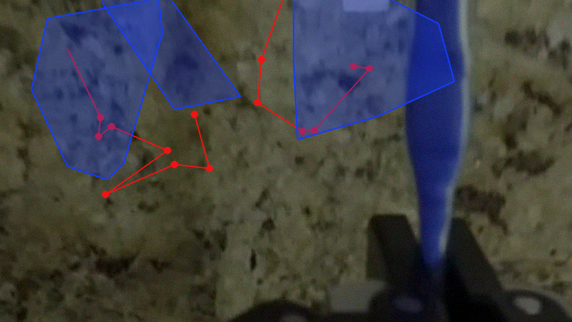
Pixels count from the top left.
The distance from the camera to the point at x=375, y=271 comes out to 6.2in.
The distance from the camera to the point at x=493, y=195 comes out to 11.7in.
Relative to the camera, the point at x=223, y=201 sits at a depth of 10.9in.
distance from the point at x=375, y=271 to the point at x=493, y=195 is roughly 5.9in
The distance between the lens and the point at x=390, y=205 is 11.4in.
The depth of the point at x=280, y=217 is 11.1in.
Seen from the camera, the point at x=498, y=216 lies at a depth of 11.8in.
